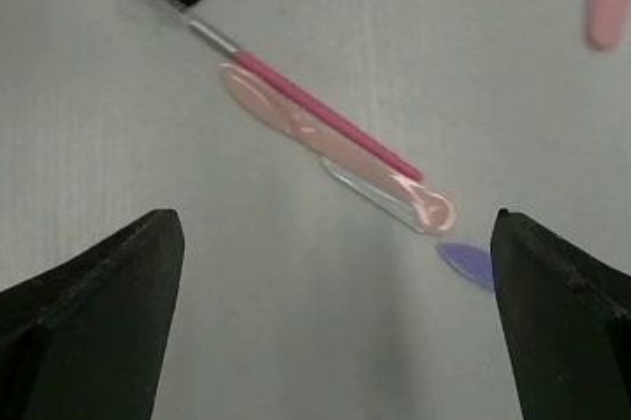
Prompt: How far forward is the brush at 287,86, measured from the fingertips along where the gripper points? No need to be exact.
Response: ~0.11 meters.

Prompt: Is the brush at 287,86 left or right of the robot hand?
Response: Left.

